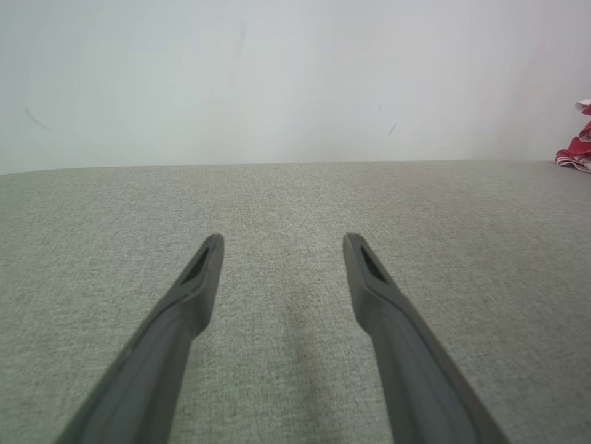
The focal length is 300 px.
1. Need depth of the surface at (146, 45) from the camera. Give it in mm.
Approximately 386 millimeters.
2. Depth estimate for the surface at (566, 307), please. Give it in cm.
Its depth is about 16.6 centimeters.
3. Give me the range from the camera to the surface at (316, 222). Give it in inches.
I'd say 8.6 inches.
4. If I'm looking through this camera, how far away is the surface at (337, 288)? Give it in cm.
Maybe 16.2 centimeters.
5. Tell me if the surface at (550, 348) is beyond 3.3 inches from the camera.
Yes.
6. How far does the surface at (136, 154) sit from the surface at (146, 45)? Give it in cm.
Best guess: 15.3 centimeters.
